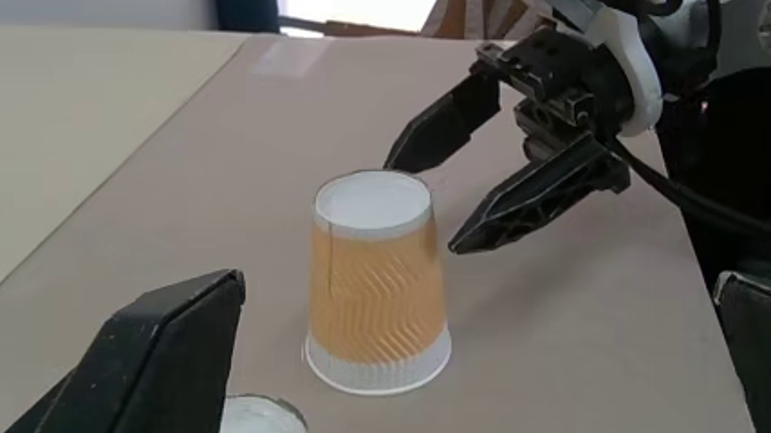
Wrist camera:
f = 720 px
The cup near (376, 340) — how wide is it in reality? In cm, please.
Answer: Best guess: 5.6cm.
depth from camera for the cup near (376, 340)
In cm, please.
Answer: It's about 30.6cm away.
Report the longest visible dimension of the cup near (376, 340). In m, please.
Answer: 0.099m.
